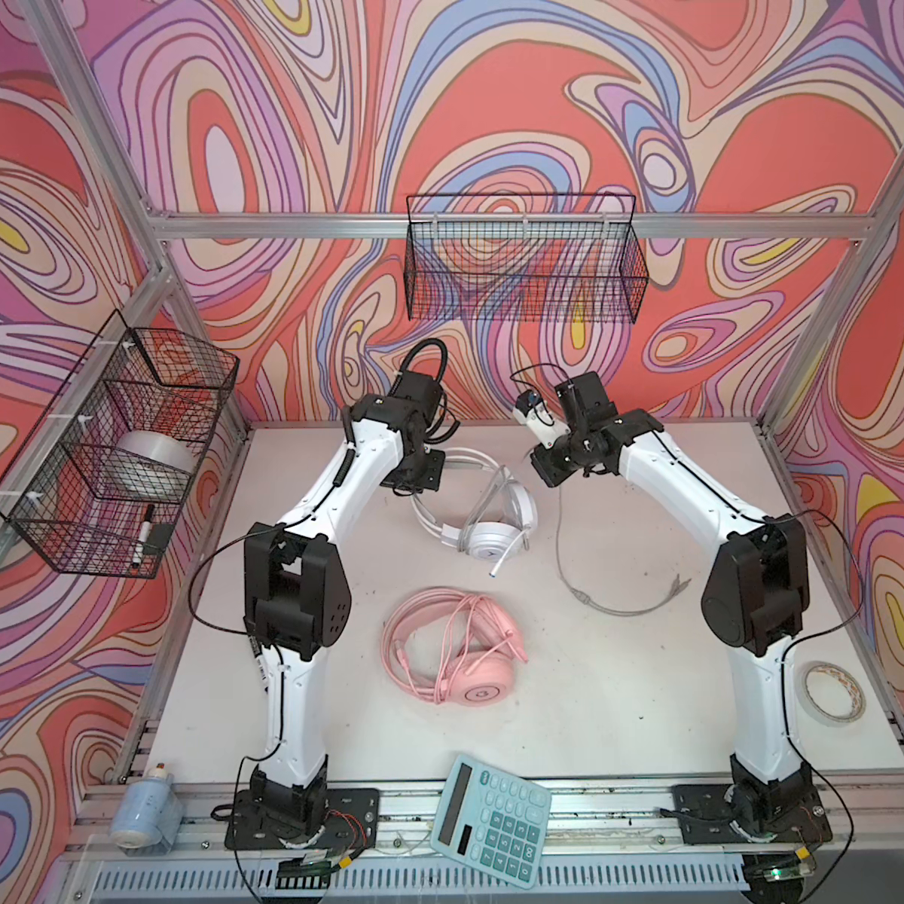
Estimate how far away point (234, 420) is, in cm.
123.2
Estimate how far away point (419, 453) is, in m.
0.778
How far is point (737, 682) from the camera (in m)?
0.634
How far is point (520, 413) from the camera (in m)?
0.879
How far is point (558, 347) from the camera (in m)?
1.149
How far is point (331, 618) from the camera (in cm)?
56.4
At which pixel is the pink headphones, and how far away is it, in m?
(492, 648), 0.773 m
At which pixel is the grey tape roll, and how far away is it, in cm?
(142, 464), 71.4 cm
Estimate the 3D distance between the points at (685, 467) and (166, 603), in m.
0.891
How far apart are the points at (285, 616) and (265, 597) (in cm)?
2.8
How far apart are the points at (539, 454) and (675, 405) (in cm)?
56.8
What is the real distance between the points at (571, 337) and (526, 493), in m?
0.413
